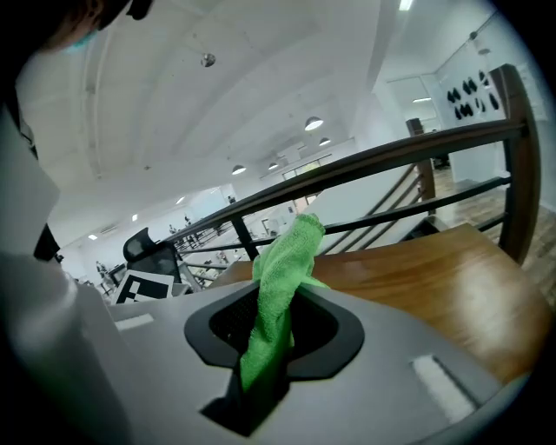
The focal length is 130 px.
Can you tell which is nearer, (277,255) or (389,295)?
(277,255)

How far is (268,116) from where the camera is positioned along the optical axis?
368.3cm

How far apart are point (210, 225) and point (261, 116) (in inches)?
171.30

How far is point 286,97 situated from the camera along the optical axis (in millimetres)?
3011

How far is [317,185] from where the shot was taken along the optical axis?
0.445 metres

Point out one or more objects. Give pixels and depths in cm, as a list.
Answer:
- cloth (276,287): 8.4 cm

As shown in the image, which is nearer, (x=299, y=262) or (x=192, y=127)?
(x=299, y=262)

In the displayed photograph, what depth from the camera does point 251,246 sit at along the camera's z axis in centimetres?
73.5

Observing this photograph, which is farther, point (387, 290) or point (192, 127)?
point (192, 127)

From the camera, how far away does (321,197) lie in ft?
6.419

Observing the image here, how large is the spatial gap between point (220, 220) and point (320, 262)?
59.3 centimetres

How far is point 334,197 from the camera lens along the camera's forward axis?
1.866 metres

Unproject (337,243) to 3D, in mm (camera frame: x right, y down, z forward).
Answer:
(925, 391, 1932)

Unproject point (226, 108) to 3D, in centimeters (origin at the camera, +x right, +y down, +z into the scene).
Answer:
(-138.7, -295.3, 275.5)

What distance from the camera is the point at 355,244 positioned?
1.749 metres

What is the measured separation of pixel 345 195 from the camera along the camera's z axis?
1.780 metres

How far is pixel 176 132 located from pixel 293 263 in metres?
4.545

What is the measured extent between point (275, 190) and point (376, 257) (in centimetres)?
41.7
